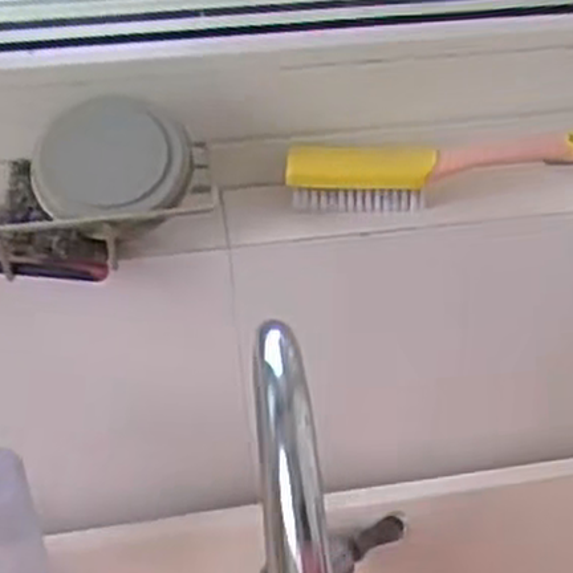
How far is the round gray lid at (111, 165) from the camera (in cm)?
54.4
